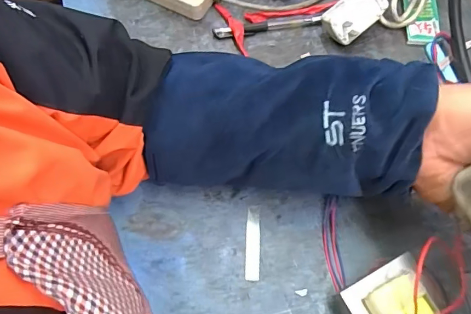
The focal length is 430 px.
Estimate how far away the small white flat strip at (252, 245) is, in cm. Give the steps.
Edge pixels: (253, 210), (252, 282)
Actual size ≈ 6.6 cm
Size in the image = √((253 - 252)² + (282 - 210)²) = 72 px
Depth = focal length × actual size / size in the image = 430 × 6.6 / 72 = 39.4 cm
